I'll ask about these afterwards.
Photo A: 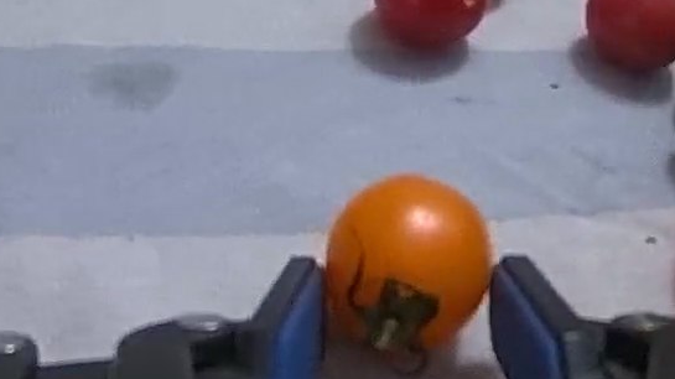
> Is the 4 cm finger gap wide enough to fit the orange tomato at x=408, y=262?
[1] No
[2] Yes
[2]
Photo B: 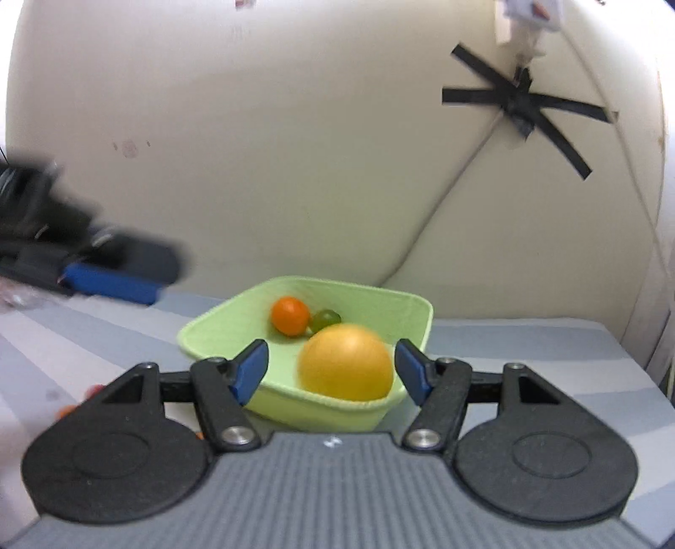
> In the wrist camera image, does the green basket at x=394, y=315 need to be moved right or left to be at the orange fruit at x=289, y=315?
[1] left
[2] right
[1]
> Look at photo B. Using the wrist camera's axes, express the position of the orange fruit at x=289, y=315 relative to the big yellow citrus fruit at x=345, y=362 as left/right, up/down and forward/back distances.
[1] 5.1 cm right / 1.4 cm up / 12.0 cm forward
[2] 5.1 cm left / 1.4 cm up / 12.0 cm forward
[2]
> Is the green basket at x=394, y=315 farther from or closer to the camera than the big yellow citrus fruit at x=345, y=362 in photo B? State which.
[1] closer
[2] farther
[2]
